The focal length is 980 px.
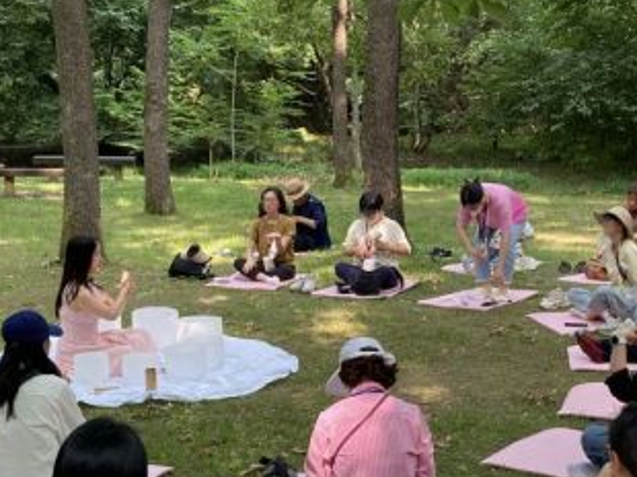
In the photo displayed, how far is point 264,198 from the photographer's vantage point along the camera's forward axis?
35.9 ft

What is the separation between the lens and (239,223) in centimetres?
1528

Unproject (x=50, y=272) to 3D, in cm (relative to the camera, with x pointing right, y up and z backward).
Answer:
(-296, -39, -1111)

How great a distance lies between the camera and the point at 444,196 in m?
20.3

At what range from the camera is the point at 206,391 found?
6.92 m

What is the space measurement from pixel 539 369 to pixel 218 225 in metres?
8.37

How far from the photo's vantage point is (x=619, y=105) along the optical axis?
2330 cm

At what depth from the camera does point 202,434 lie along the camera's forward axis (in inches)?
240

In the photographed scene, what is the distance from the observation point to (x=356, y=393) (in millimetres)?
4434

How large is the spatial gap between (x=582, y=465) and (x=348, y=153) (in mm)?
16362

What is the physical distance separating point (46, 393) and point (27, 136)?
2725 cm

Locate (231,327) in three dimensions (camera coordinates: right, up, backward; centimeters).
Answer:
(-78, -81, -886)

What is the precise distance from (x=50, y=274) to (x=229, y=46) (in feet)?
64.1

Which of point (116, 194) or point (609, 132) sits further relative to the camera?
point (609, 132)

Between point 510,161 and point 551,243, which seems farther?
point 510,161

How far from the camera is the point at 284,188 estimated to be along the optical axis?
1224 centimetres

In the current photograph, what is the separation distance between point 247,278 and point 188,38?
1951cm

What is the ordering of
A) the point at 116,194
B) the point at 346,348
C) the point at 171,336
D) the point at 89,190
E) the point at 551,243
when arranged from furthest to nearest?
the point at 116,194 > the point at 551,243 > the point at 89,190 > the point at 171,336 > the point at 346,348

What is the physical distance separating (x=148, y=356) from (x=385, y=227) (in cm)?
436

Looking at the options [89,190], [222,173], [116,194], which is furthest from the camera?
[222,173]

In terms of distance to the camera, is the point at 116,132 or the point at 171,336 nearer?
the point at 171,336

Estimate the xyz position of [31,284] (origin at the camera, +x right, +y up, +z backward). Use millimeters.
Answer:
(-2981, -491, -10462)

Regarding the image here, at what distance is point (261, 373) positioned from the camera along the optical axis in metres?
7.33
